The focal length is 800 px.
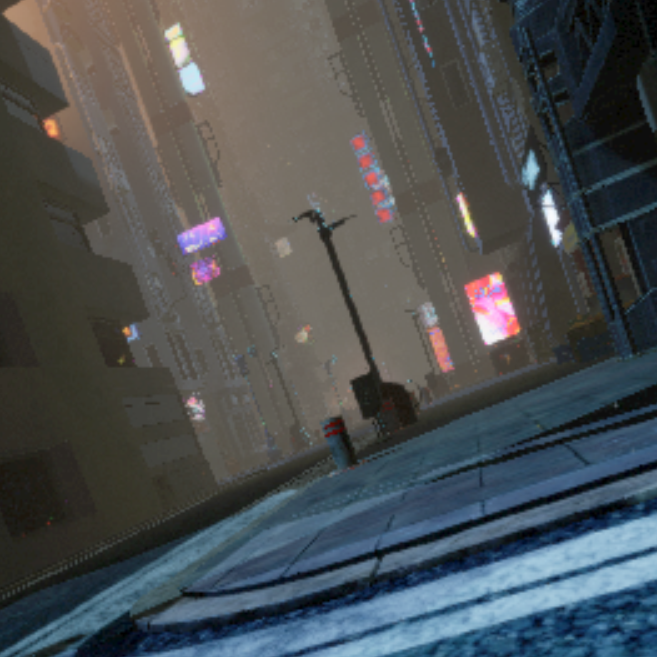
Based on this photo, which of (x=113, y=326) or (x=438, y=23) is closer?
(x=113, y=326)

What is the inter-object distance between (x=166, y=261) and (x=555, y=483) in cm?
3795

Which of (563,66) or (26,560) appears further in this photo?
(26,560)

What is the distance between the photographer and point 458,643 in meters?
1.67

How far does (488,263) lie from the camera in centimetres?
4363

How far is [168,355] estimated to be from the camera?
33.2 metres

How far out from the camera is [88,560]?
31.9 feet

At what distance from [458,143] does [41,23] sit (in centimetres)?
1885

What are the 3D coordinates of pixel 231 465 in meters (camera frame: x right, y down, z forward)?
(-4.18, 5.95, 33.13)

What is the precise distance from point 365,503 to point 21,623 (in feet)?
8.84

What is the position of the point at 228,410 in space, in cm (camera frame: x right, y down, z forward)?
(-495, 425, 3873)

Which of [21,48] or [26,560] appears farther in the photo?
[21,48]

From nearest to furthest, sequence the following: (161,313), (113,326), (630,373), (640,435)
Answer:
(640,435), (630,373), (113,326), (161,313)

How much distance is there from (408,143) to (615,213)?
34645mm

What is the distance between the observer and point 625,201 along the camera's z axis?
30.6 feet

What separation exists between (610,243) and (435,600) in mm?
14473

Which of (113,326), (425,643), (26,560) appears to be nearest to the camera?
(425,643)

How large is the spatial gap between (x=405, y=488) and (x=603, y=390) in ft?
8.19

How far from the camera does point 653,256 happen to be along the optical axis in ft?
30.5

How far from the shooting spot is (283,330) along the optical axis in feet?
213

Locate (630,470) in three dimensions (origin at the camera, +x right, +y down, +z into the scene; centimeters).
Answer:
(102, 51, 277)

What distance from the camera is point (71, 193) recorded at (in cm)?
2047

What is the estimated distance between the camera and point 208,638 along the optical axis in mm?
2734
